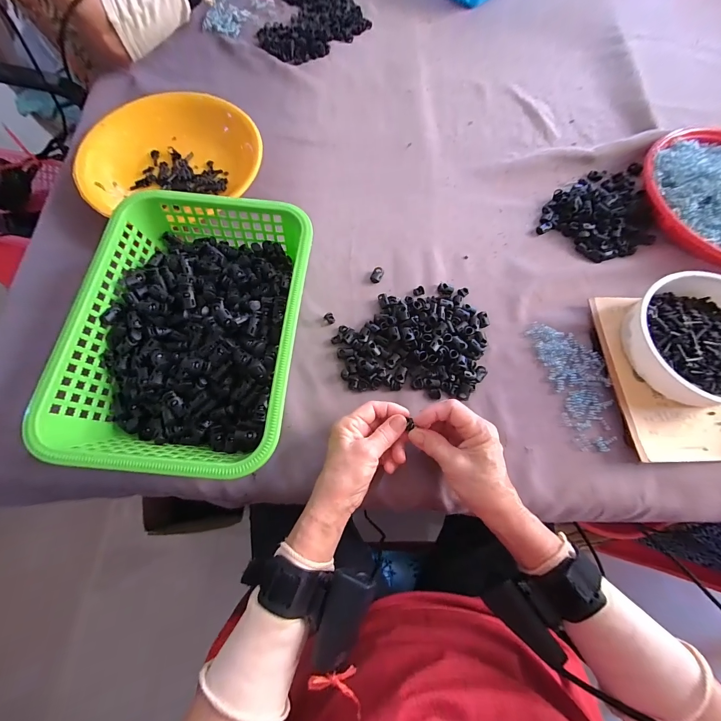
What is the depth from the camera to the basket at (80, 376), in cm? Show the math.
Edges: (23, 415), (283, 415)
Real size parallel to the image plane ≈ 29.0 cm
Size in the image = 283 - 23 = 260 px
Focal length ≈ 320 px
Distance = focal length * real size / size in the image = 320 * 29.0 / 260 = 35.7 cm
